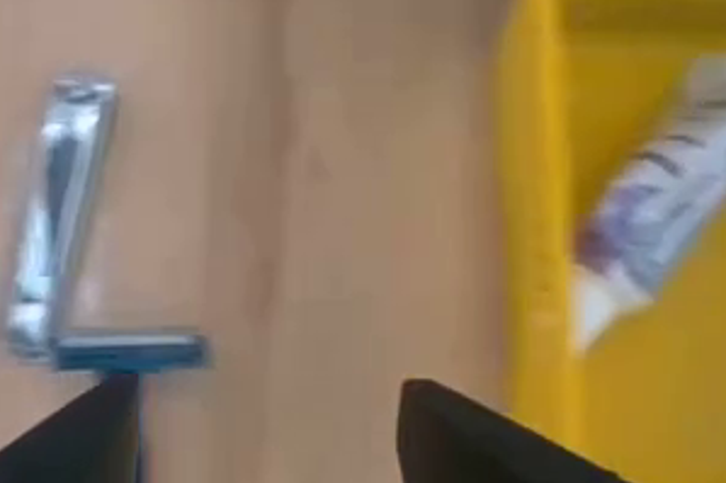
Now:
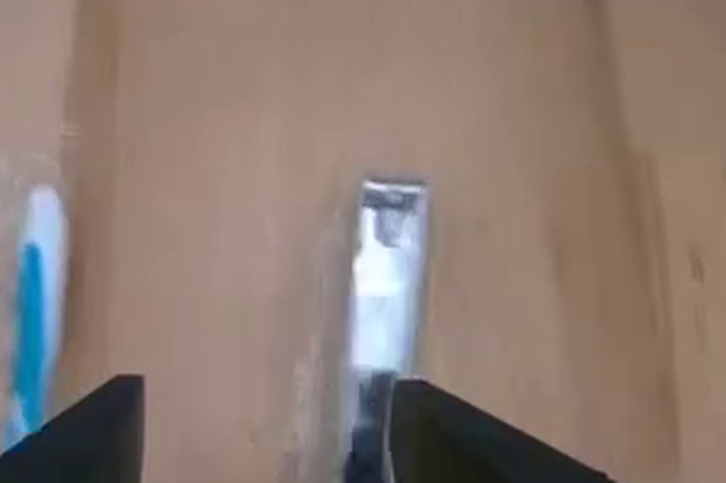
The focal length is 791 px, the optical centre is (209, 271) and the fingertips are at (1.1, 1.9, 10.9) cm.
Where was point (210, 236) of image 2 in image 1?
out of view
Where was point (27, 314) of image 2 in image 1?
out of view
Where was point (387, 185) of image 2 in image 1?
[81, 82]
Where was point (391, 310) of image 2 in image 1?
[72, 184]
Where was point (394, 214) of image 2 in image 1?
[83, 106]
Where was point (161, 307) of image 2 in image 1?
out of view
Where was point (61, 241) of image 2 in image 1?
out of view
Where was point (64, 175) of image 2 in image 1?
out of view
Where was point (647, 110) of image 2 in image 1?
[303, 44]
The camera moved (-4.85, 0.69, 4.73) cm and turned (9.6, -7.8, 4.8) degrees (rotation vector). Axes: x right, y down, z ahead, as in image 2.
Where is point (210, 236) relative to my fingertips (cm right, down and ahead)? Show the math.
Same point in image 1: out of view, so can't triangulate
Depth ≈ 19.2 cm
Right of the camera = (x − centre x) × depth / focal length = (210 − 209) × 19.2 / 791 = 0.0 cm
Down from the camera = (y − centre y) × depth / focal length = (236 − 271) × 19.2 / 791 = -0.8 cm
Offset = (right, down, depth) − fingertips = (0.0, -0.8, 19.2) − (1.1, 1.9, 10.9) = (-1.1, -2.7, 8.3) cm
Between the fingers? no
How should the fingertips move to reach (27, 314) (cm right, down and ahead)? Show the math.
Same point in image 1: out of view, so can't triangulate
Depth ≈ 18.5 cm
Right of the camera = (x − centre x) × depth / focal length = (27 − 209) × 18.5 / 791 = -4.3 cm
Down from the camera = (y − centre y) × depth / focal length = (314 − 271) × 18.5 / 791 = 1.0 cm
Offset = (right, down, depth) − fingertips = (-4.3, 1.0, 18.5) − (1.1, 1.9, 10.9) = (-5.4, -0.9, 7.6) cm
Between the fingers? no
